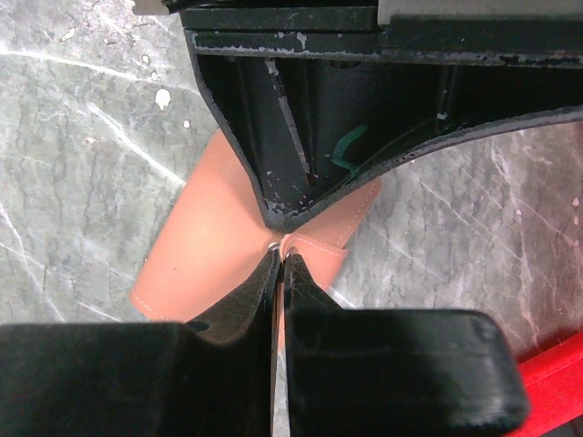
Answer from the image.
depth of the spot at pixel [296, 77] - 0.09 m
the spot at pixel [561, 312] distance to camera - 0.21 m
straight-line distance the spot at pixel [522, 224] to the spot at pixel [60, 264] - 0.24 m
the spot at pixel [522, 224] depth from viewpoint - 0.20 m
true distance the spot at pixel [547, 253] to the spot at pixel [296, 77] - 0.19 m
